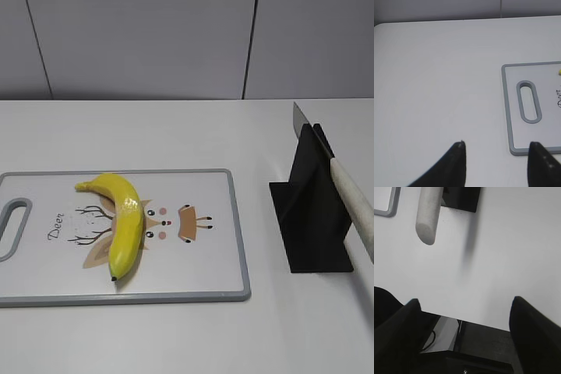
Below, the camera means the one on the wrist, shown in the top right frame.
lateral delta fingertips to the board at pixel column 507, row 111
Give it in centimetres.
2.6 right

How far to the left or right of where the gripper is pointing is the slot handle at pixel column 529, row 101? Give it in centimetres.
7.1 right

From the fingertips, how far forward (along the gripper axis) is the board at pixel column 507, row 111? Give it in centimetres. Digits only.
29.6

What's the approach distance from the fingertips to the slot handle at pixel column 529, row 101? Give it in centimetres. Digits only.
31.6

